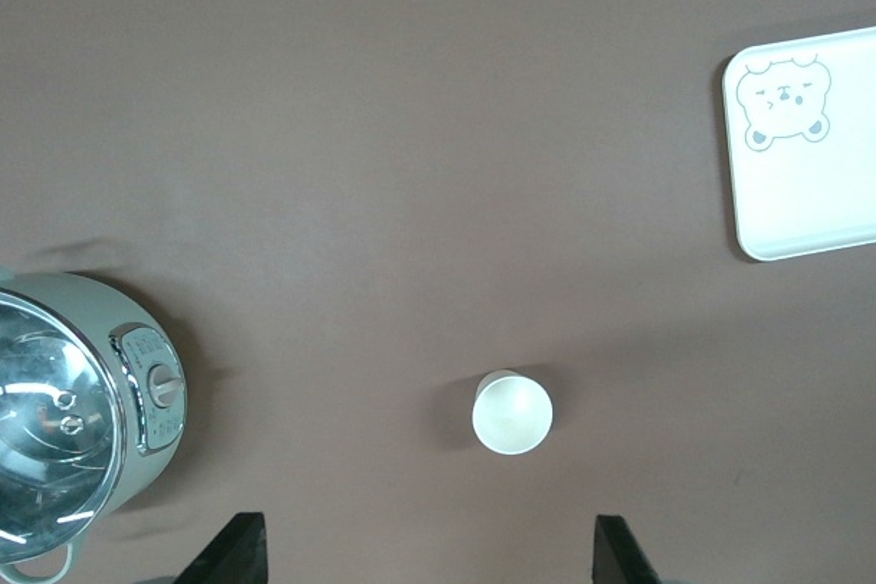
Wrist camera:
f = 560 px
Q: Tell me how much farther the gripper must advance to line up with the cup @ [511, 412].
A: 15.0 inches
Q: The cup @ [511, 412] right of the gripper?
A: Yes
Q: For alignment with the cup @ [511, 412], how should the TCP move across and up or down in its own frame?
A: 2.2 inches to the right; 1.9 inches down
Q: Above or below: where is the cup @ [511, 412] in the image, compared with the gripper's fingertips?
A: Above
